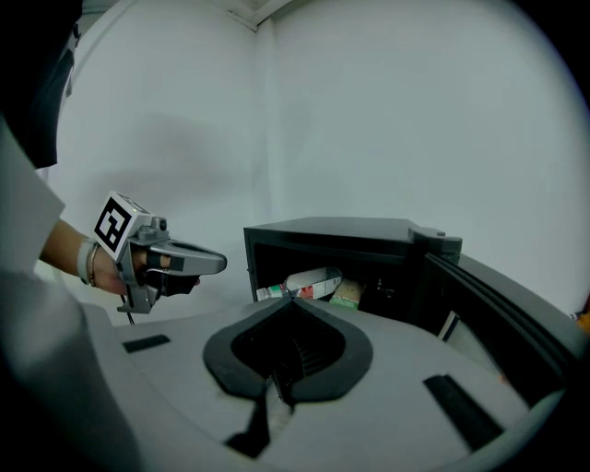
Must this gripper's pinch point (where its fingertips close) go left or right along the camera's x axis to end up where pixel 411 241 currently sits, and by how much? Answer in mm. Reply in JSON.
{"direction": "right", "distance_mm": 157}

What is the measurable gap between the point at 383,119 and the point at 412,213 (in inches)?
13.71

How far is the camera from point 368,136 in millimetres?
414

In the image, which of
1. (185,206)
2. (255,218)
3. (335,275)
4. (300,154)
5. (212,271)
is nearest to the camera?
(212,271)

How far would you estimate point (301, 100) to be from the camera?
0.519m

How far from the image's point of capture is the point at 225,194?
61.7cm

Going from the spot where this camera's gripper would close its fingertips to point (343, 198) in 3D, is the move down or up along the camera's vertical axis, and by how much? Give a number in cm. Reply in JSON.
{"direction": "up", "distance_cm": 17.5}

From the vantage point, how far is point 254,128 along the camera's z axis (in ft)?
2.121

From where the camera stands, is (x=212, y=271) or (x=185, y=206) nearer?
(x=212, y=271)

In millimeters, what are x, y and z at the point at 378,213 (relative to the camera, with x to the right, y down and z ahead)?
(303, -59, 452)

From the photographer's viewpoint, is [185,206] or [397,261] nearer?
[397,261]

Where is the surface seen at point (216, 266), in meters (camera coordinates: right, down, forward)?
(-0.099, 0.047, 0.159)

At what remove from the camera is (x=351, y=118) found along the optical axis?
42.8 centimetres

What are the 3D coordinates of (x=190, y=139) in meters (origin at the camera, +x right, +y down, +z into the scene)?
(-0.445, -0.386, 0.448)

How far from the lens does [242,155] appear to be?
66.8cm

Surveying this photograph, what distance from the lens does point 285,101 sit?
56.7 centimetres

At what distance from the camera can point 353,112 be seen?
417mm

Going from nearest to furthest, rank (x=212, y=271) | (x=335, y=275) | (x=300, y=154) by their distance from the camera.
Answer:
(x=212, y=271) → (x=335, y=275) → (x=300, y=154)

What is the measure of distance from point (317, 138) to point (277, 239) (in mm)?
497

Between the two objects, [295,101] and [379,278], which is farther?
[295,101]

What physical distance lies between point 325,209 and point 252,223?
41.2cm

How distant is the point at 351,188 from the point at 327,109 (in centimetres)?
36.2

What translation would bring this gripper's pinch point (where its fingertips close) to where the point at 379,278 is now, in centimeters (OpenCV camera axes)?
(16.5, 3.8, 12.0)

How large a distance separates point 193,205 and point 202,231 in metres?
0.122

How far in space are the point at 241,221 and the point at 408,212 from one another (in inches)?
28.87

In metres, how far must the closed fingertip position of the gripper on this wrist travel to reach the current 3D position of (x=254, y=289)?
0.280

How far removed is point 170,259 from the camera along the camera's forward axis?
127 millimetres
